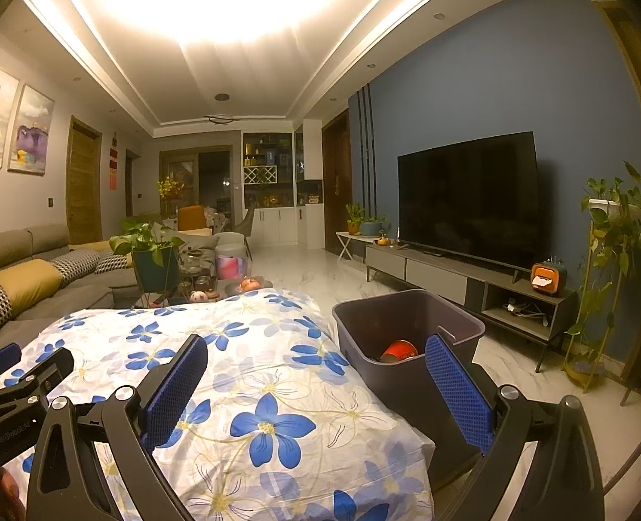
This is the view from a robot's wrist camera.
Input: Please report the distance between the lens and the point at (399, 351).
Output: 0.48 metres.
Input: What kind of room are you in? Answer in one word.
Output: Lounge
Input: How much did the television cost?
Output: I can't tell its price from a photo.
Input: which of the dark grey bin at (407, 327) and the spot at pixel (191, 115) does the camera see from farther away
Output: The spot at pixel (191, 115).
Input: Under 1 metre from the camera, the TV at (467, 198)? Answer yes or no.
Output: No.
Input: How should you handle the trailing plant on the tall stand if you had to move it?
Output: Gently, without tugging the vines.
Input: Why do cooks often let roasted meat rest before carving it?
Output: Resting helps the meat hold on to its juices when it's cut.
